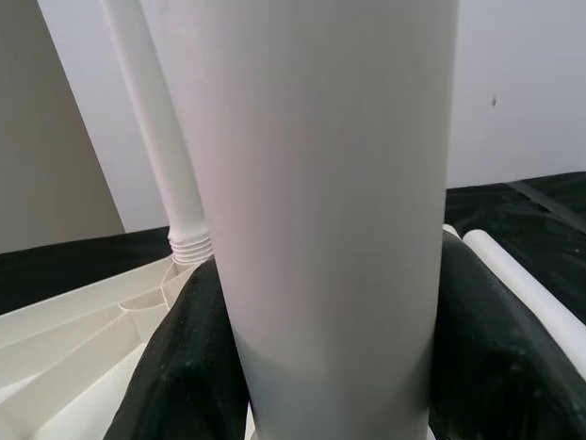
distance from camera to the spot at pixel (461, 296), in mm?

61

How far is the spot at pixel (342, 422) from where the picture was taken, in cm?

6.3

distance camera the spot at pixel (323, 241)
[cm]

5.3

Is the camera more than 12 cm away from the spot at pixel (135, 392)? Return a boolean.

false

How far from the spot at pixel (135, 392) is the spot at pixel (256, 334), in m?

0.020

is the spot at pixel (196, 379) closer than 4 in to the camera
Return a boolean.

true

